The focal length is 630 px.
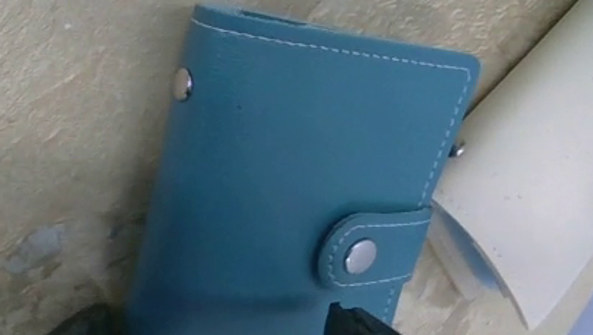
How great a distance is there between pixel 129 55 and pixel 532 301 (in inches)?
5.98

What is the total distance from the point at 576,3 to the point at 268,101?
0.121 m

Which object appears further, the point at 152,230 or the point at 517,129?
the point at 517,129

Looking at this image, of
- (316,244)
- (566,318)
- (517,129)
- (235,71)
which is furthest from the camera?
(566,318)

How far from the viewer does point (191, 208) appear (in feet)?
0.425

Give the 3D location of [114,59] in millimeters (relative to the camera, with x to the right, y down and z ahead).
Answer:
(-38, -23, 129)

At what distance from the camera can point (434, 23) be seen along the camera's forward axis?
177 millimetres

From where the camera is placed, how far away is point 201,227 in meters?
0.132

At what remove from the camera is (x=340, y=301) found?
0.165 meters

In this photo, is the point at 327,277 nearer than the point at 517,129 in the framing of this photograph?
Yes

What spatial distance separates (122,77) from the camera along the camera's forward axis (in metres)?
0.131

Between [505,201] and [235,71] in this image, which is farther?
[505,201]

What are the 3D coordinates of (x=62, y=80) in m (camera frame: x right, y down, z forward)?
(-0.048, -0.018, 0.124)

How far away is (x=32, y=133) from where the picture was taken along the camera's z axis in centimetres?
12.4

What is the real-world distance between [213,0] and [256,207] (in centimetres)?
4.6

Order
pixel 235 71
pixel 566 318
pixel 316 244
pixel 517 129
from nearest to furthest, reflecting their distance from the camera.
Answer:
pixel 235 71, pixel 316 244, pixel 517 129, pixel 566 318

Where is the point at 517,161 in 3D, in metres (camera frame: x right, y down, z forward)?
(0.062, -0.002, 0.185)

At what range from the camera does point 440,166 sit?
0.170 m

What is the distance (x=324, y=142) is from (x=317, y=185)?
0.035 feet

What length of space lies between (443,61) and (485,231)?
0.055 meters

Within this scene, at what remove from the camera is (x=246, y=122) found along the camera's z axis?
128mm

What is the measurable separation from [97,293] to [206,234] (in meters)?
0.037

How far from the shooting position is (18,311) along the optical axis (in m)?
0.138
